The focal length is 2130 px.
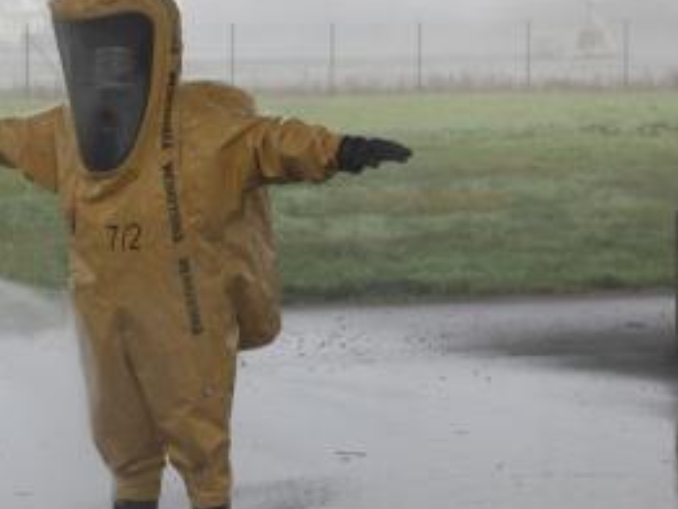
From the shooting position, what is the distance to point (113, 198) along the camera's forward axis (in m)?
6.38

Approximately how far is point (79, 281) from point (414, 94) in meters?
23.8

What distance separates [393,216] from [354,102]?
33.5ft

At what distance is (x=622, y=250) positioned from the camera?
1692cm

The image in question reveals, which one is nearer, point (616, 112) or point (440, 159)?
point (440, 159)

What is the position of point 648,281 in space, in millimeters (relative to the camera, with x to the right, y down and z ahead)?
(2136, 190, 15006)

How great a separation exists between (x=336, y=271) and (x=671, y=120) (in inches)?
498

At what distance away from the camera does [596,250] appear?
1687 centimetres

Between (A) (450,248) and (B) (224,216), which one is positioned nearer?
(B) (224,216)

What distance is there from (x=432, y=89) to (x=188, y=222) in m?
25.2

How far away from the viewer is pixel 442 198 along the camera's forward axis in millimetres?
20129

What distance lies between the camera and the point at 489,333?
1234cm

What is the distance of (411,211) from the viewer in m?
19.3

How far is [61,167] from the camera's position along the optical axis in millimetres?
6606

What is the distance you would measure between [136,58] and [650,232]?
39.7 ft

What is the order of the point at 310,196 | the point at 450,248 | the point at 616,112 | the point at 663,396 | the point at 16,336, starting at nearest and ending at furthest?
the point at 663,396 → the point at 16,336 → the point at 450,248 → the point at 310,196 → the point at 616,112

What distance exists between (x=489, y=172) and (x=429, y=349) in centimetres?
1056

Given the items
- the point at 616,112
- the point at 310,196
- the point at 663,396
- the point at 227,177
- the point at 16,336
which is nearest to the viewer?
the point at 227,177

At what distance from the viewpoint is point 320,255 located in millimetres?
16463

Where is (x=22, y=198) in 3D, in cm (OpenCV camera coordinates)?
(-285, -50, 1906)

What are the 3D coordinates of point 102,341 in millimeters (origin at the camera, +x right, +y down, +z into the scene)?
(-716, 264, 6443)

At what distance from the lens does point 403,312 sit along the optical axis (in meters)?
13.3

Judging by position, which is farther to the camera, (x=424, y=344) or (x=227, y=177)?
(x=424, y=344)
